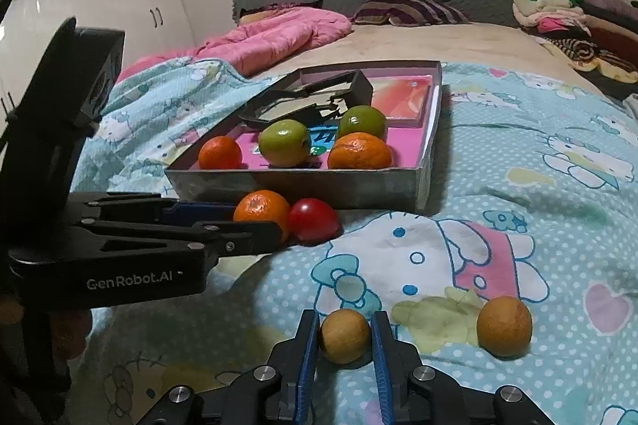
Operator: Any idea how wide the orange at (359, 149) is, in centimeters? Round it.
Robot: Approx. 4 cm.
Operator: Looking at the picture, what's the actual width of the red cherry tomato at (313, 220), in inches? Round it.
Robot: Approx. 1 in.
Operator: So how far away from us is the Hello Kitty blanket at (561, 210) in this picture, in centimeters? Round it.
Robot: Approx. 14 cm.
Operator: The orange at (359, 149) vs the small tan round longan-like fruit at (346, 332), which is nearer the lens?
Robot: The small tan round longan-like fruit.
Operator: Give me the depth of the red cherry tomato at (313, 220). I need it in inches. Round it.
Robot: Approx. 6 in.
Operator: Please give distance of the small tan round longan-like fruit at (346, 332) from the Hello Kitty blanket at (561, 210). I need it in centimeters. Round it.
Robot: Approx. 15 cm.
